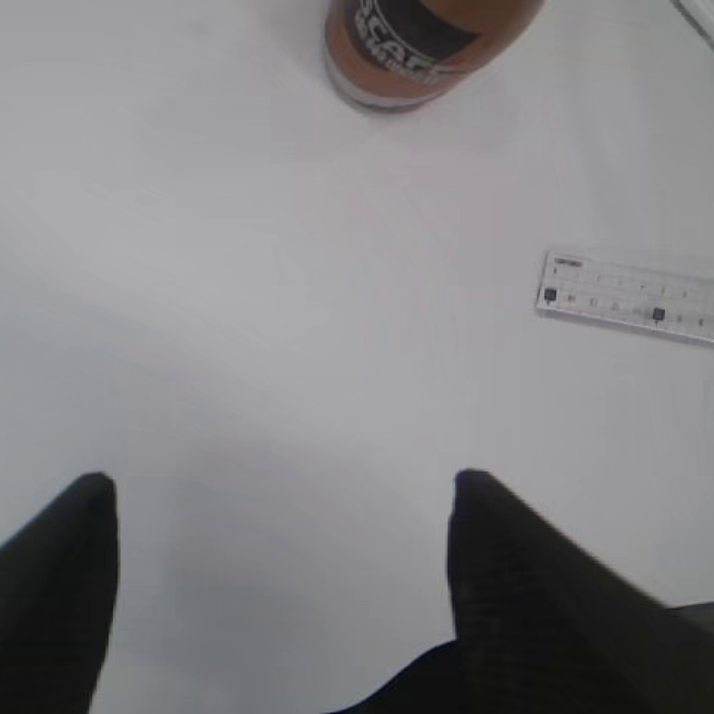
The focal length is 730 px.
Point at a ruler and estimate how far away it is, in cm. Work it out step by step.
Pixel: (695, 311)
Edge pixels: (640, 332), (652, 271)
Size in pixels = sqrt((652 - 640)^2 + (332 - 271)^2) = 62 px
Physical size ≈ 2.7 cm
Distance = focal length * physical size / size in pixels = 730 * 2.7 / 62 = 31.8 cm
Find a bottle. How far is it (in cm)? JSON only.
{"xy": [397, 52], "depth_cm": 23.6}
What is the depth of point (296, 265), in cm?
29.4
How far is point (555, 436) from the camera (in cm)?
31.8
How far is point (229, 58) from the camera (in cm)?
28.6
